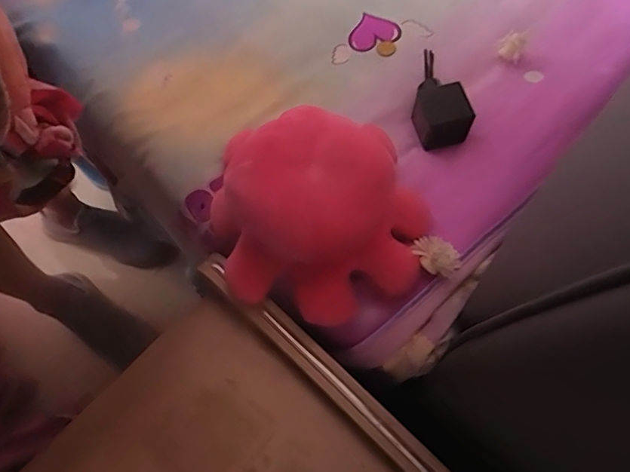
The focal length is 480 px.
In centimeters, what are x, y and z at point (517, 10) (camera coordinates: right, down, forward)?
(24.3, -27.1, 59.5)

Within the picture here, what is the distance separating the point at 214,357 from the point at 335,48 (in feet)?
1.187

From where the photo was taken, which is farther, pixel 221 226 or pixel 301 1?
pixel 301 1

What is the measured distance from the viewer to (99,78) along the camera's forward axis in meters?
0.504

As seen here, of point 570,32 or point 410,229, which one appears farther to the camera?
point 570,32

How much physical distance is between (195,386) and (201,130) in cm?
25.0

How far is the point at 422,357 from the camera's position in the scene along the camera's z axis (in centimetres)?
39.7

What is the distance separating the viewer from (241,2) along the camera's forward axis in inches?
22.31

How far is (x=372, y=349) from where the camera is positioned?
42.1cm

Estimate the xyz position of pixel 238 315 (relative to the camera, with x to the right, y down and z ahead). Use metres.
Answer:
(-0.072, 0.075, 0.448)

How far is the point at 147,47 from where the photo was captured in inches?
20.89

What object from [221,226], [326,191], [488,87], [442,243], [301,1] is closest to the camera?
[326,191]

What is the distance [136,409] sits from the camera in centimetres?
41.9

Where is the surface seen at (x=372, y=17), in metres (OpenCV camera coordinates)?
(0.065, -0.251, 0.560)

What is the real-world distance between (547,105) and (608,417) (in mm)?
328

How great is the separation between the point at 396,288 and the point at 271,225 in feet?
0.411

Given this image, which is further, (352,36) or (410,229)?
(352,36)

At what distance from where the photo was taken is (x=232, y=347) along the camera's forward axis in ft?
1.422

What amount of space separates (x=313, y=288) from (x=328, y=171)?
10.6 cm

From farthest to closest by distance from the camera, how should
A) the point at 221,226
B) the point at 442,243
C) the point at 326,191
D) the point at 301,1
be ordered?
the point at 301,1
the point at 221,226
the point at 442,243
the point at 326,191

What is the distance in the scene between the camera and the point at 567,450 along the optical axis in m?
0.391

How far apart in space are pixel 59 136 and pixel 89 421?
9.68 inches

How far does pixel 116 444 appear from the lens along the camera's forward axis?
40.4 cm
